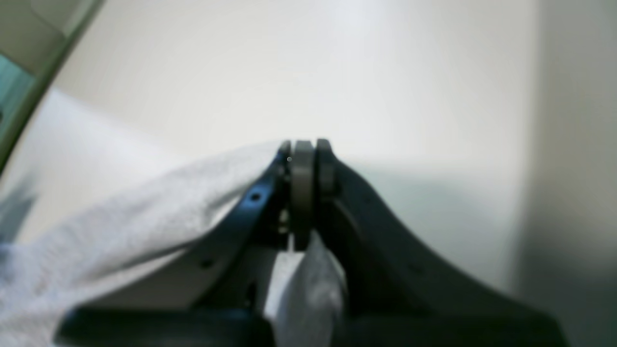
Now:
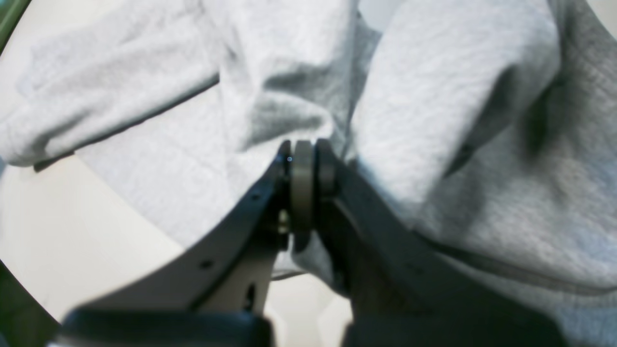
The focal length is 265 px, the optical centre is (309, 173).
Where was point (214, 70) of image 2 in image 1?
hidden
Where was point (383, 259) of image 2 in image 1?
on the gripper
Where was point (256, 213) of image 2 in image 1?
on the gripper
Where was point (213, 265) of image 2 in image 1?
on the gripper
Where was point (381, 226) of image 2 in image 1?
on the gripper
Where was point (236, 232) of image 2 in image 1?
on the gripper
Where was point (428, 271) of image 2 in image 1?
on the gripper
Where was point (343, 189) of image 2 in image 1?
on the gripper
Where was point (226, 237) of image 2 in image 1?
on the gripper
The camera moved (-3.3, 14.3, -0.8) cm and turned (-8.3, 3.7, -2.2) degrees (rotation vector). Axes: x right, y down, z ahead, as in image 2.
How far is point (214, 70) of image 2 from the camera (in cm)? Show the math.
In image 1: hidden, so can't triangulate
Depth ≈ 21.9 cm
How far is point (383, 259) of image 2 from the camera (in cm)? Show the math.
In image 1: it moves with the camera, so can't triangulate
Depth ≈ 6.0 cm
